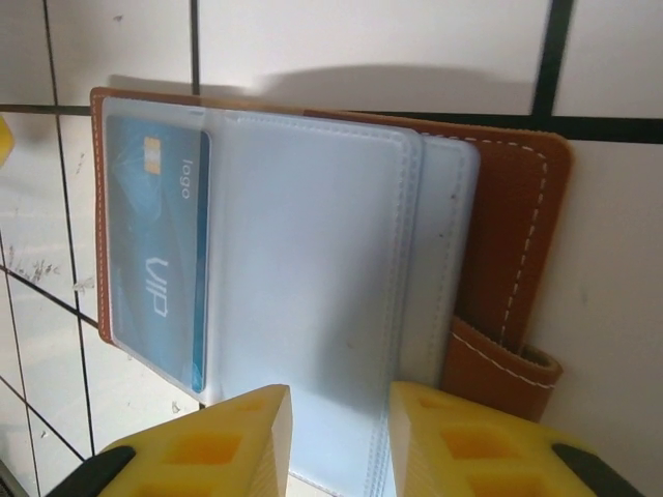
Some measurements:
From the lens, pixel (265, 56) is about four inches away.
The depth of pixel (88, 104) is seven inches.
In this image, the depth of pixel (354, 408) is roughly four inches.
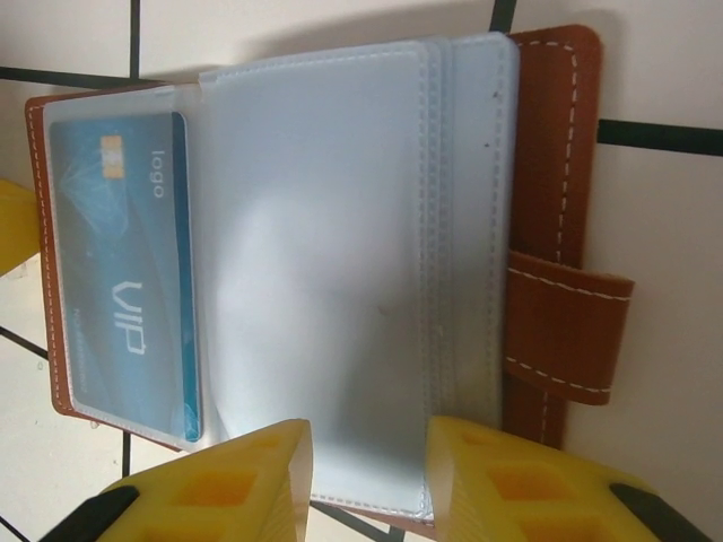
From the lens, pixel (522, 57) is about three inches away.
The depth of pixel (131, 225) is five inches.
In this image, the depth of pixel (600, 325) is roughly three inches.
